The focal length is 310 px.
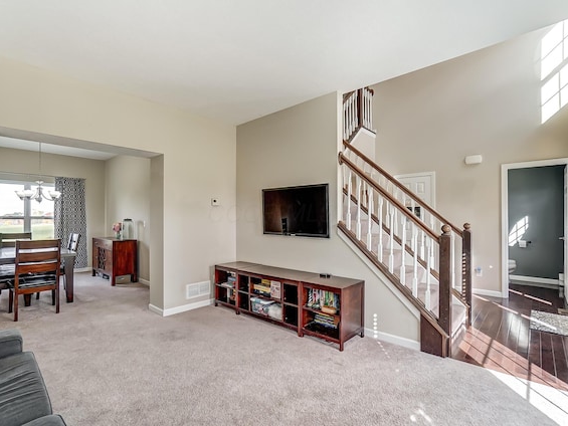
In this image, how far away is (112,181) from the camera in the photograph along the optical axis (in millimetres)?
7079

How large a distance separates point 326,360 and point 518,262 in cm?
544

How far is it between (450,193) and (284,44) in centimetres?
392

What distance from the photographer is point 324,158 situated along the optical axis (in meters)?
3.72

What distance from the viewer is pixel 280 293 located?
349 cm

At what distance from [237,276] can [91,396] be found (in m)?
2.05

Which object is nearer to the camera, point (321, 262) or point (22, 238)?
point (321, 262)

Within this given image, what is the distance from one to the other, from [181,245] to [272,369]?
7.19 ft

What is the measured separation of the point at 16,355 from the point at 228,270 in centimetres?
249

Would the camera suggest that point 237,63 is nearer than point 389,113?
Yes

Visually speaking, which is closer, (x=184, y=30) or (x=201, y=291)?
(x=184, y=30)

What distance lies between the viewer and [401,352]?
2893 millimetres

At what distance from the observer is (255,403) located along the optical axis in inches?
81.5

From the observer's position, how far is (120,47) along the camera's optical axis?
2.59 meters

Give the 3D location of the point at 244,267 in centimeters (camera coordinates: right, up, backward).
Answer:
(-53, -73, -411)

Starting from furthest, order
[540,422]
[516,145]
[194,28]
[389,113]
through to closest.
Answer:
[389,113] → [516,145] → [194,28] → [540,422]

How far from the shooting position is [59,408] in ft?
6.43

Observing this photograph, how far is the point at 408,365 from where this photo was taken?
264cm

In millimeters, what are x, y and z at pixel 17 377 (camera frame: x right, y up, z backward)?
(-1360, -838, -1533)

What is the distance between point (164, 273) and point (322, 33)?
3209 mm

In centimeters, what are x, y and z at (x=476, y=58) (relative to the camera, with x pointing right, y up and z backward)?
(298, 240, -499)

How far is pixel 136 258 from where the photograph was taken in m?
6.04

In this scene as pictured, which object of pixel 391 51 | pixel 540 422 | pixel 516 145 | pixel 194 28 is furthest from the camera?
pixel 516 145
